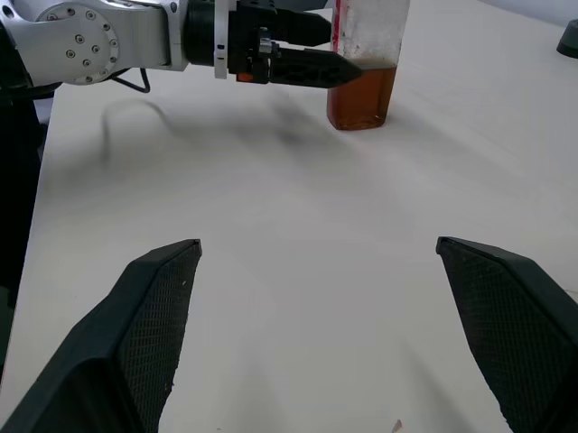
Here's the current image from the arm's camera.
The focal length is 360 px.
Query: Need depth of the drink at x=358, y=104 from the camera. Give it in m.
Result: Approximately 0.330 m.
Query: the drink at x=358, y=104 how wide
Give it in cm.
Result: 5.9 cm wide.
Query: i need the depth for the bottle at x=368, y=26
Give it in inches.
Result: It's about 11.5 in away.
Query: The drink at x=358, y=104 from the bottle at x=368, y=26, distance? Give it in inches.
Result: About 2.6 in, straight-line.
